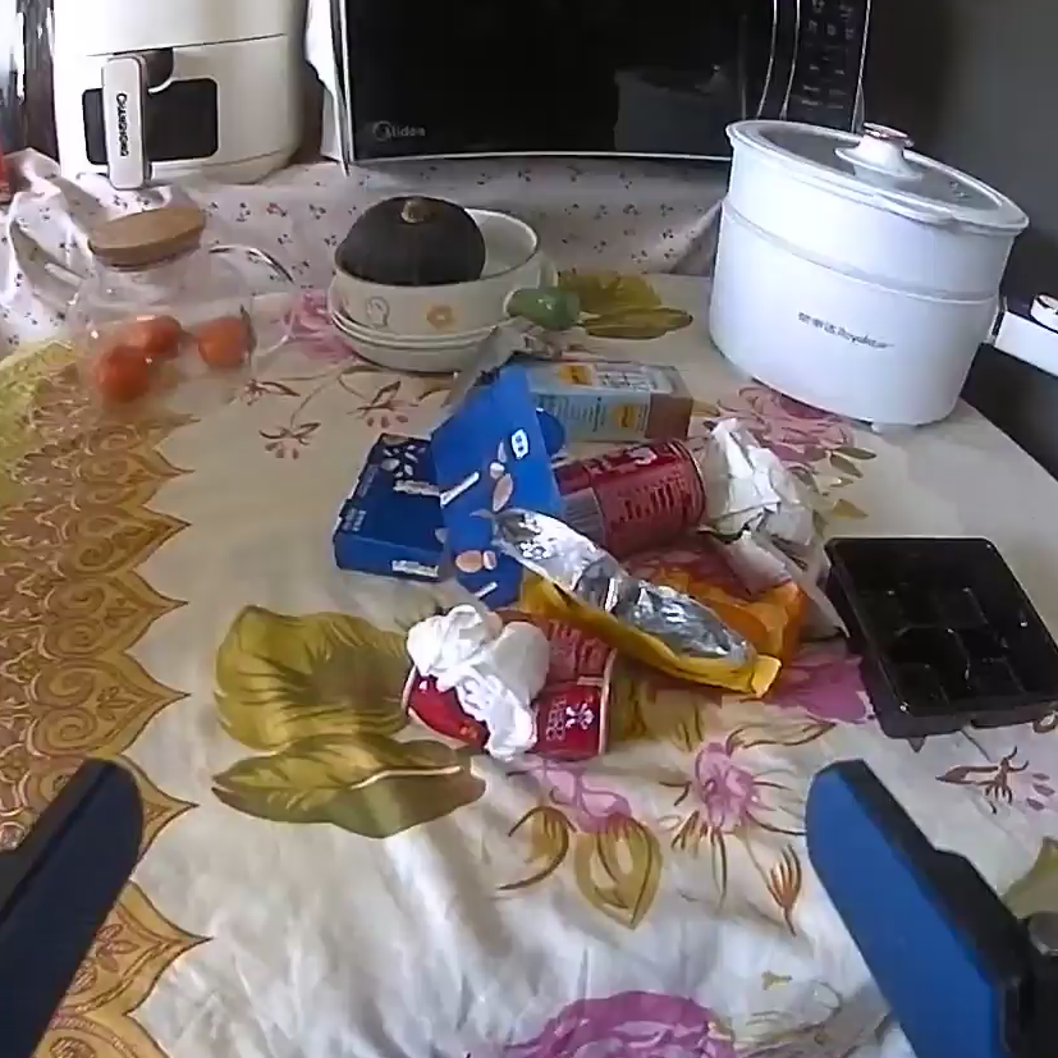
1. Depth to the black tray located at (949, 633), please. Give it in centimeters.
33.2
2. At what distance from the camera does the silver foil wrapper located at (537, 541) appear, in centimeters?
31.3
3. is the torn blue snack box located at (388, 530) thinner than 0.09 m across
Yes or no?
Yes
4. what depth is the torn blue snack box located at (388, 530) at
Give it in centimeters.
39.4
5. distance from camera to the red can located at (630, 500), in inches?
14.9
